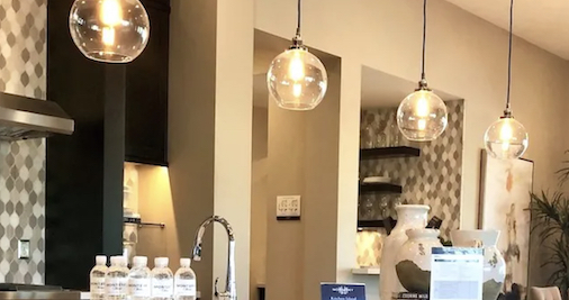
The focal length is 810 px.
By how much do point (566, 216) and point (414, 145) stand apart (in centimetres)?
181

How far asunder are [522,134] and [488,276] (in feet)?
4.50

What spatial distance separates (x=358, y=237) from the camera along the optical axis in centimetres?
768

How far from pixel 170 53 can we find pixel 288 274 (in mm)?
2131

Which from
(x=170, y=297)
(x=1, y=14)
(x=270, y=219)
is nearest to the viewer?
(x=170, y=297)

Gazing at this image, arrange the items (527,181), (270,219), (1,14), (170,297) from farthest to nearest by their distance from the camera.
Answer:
(527,181), (270,219), (1,14), (170,297)

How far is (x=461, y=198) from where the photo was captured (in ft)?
24.1

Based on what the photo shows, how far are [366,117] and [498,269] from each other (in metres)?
5.01

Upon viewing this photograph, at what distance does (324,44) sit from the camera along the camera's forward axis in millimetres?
5922

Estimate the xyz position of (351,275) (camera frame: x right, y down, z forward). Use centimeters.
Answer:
(51, 96, 614)

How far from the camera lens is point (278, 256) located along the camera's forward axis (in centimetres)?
656

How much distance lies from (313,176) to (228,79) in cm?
143

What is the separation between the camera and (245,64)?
16.9ft

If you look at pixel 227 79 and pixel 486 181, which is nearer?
pixel 227 79

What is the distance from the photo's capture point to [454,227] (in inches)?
286

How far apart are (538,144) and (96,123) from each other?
5.40 meters

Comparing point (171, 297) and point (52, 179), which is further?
point (52, 179)

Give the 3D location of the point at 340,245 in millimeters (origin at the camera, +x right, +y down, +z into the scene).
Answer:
(415, 713, 6023)

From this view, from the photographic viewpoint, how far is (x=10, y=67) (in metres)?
4.72

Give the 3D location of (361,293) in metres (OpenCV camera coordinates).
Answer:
(0.26, 0.48, 2.68)

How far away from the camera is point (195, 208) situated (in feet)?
16.5

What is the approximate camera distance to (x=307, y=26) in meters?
5.79

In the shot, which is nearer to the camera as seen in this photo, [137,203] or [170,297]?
[170,297]
